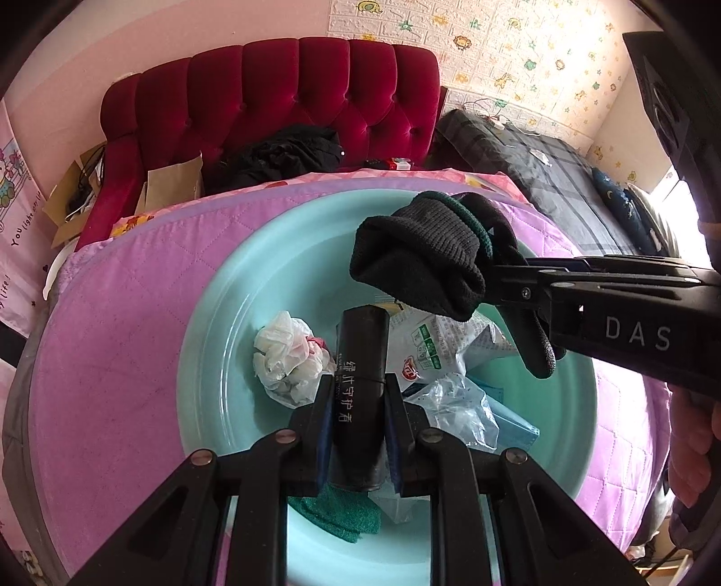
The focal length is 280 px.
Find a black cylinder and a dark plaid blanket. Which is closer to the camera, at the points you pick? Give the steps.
Black cylinder: at (356, 458), depth ≈ 9.6 cm
Dark plaid blanket: at (562, 192), depth ≈ 87.1 cm
Comparison: 9.6 < 87.1
Closer to the camera: black cylinder
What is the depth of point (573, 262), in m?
0.107
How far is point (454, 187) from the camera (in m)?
0.358
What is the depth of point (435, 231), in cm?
10.4
